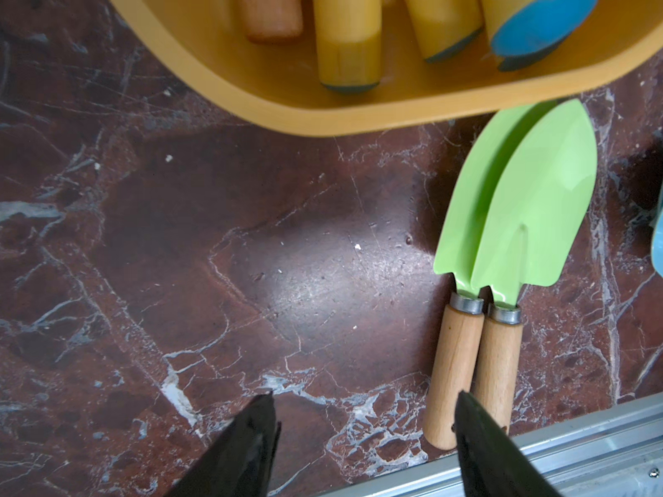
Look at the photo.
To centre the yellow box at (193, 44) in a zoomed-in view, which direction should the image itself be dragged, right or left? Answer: right
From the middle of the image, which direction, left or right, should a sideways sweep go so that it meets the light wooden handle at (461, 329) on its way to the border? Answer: right
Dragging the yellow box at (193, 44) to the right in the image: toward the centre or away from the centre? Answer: toward the centre
